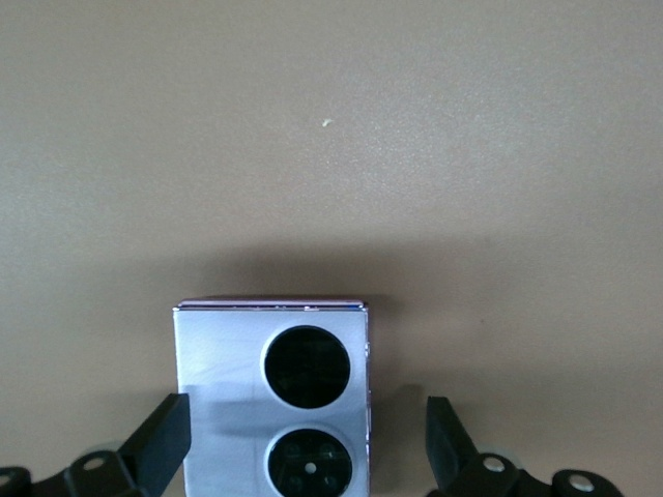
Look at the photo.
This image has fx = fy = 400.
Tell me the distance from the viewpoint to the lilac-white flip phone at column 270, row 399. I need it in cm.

The depth of the lilac-white flip phone at column 270, row 399 is 15 cm.

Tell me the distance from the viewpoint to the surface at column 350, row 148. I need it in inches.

The distance from the camera to the surface at column 350, row 148 is 6 in.

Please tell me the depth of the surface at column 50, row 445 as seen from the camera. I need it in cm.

The depth of the surface at column 50, row 445 is 18 cm.

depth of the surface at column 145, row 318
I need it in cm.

Measured from the camera, the surface at column 145, row 318 is 17 cm away.

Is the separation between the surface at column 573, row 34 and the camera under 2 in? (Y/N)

N

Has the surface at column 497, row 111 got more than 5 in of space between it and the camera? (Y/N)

Y

